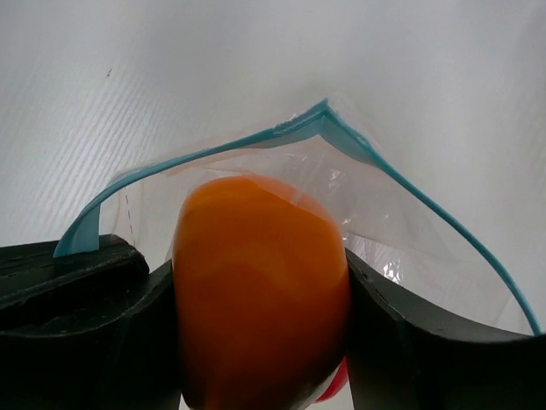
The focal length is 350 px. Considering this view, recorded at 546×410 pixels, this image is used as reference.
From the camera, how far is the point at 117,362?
68mm

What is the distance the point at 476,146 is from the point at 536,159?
0.04 metres

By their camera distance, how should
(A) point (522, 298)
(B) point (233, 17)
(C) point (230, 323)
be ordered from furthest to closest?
(A) point (522, 298), (B) point (233, 17), (C) point (230, 323)

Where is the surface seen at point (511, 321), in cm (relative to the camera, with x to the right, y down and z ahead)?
(17.4, 8.5, 24.7)

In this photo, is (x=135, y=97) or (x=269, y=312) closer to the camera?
(x=269, y=312)

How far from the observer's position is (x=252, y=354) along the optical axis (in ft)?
0.28

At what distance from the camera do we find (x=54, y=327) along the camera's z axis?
0.07 meters

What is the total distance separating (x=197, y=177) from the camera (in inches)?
9.20

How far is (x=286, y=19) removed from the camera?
8.80 inches

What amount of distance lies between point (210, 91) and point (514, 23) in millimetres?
206

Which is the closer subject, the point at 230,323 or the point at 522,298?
the point at 230,323

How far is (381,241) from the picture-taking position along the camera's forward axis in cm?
23.9

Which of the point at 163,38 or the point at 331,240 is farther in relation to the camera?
the point at 163,38

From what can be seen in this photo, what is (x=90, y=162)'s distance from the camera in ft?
0.77

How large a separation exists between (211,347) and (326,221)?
0.05 m

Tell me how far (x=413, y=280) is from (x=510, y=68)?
6.19 inches

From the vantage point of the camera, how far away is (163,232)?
0.784ft

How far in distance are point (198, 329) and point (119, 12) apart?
0.728 feet

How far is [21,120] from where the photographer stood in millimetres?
231

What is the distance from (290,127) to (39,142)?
170 millimetres

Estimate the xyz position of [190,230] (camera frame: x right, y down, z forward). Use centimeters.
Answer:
(-2.3, 0.7, 9.7)

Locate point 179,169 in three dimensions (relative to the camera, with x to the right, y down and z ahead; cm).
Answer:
(-6.3, -2.4, 23.3)

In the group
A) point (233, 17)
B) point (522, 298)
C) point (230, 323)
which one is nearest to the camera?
point (230, 323)
